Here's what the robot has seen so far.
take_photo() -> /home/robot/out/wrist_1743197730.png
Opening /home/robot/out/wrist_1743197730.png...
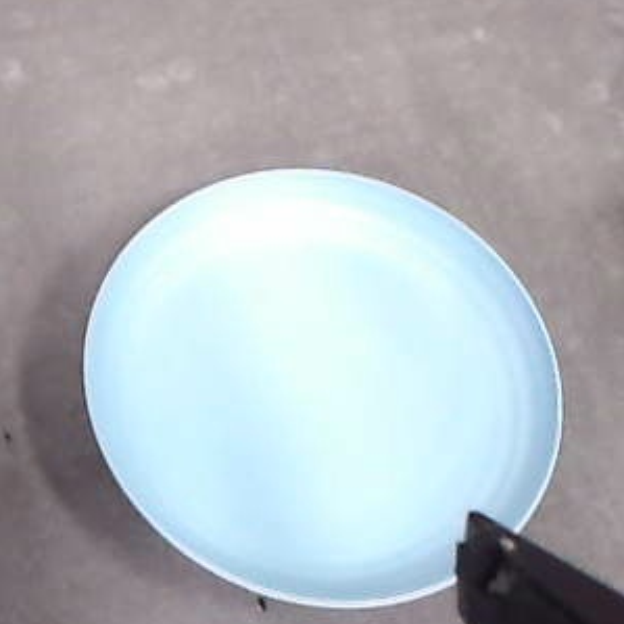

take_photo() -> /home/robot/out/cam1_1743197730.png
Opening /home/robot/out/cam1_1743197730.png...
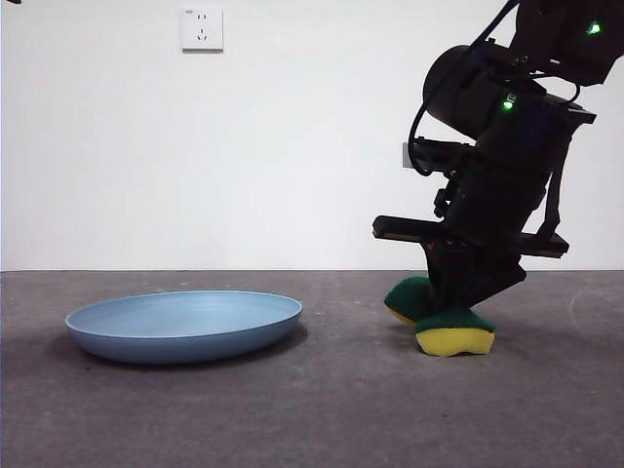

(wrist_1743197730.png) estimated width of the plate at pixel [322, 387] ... 20.3 centimetres
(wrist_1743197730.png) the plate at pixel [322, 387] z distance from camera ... 41.6 centimetres
